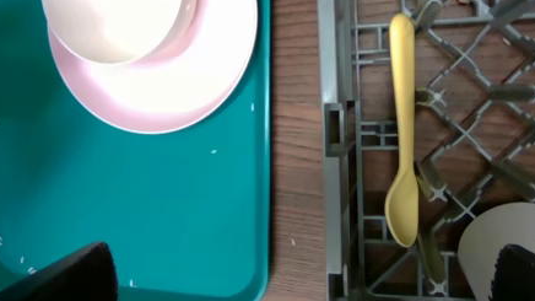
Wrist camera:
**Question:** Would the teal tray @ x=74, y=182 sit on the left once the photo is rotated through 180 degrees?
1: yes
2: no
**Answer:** 2

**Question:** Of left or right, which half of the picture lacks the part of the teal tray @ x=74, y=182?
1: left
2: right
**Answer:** 2

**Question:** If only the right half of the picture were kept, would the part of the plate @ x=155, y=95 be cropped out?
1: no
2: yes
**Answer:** 2

